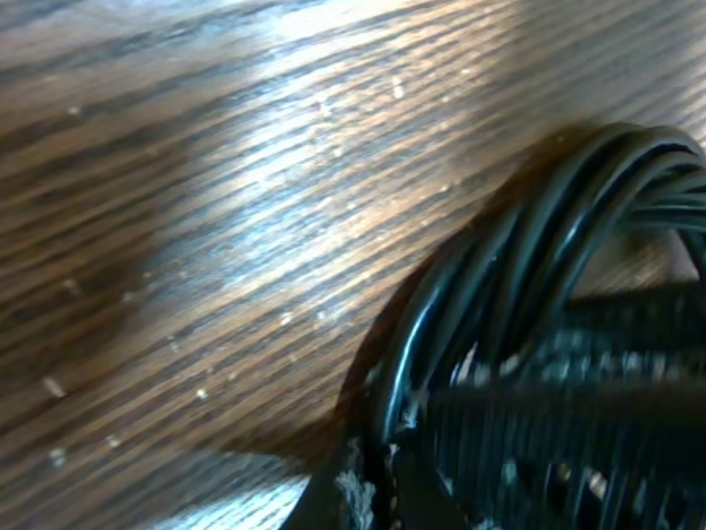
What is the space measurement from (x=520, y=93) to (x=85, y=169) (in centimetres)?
7.2

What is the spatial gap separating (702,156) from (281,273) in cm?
10.0

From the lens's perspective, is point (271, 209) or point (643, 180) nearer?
point (271, 209)

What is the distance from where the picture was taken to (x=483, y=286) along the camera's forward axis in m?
0.09

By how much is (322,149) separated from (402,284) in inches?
1.15

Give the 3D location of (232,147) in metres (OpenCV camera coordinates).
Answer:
(-0.016, -0.016, 0.072)

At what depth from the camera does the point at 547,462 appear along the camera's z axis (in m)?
0.07

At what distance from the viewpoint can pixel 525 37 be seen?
0.290 feet

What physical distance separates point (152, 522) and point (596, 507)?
0.07 meters

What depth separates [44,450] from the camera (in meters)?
0.07

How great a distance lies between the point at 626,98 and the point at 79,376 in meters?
0.11

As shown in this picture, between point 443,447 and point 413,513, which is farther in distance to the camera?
point 443,447

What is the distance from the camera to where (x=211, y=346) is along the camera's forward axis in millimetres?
79

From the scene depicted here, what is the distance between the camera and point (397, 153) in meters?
0.08

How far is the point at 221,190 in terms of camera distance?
0.07 m

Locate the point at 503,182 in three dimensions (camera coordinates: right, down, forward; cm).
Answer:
(2.9, -1.6, 9.7)

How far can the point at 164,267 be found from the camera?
7.2cm

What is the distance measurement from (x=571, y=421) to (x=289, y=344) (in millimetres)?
45

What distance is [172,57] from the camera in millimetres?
65

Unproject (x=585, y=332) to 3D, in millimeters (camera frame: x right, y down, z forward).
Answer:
(46, 13, 97)

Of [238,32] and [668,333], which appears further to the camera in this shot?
[668,333]
